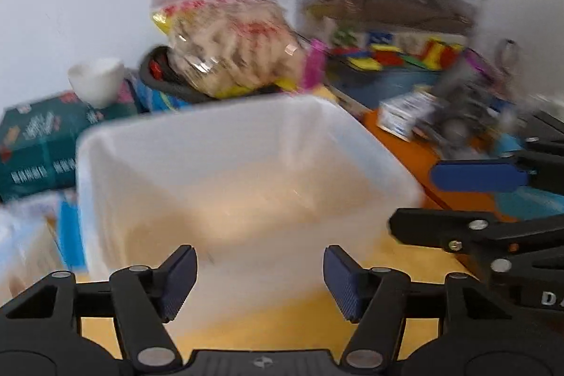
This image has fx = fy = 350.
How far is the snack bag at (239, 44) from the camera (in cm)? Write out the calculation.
True size ~ 20.5 cm
Edge pixels: (168, 55), (296, 36)
Apparent size = sqrt((296 - 168)**2 + (55 - 36)**2) = 129 px
Distance = focal length * true size / apparent size = 350 * 20.5 / 129 = 55.6 cm
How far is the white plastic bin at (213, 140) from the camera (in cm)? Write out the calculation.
True size ~ 20.8 cm
Edge pixels: (231, 101), (269, 309)
Apparent size = sqrt((269 - 231)**2 + (309 - 101)**2) = 211 px
Distance = focal length * true size / apparent size = 350 * 20.8 / 211 = 34.5 cm
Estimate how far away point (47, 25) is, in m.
0.501
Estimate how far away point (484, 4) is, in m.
0.510
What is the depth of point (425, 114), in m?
0.429
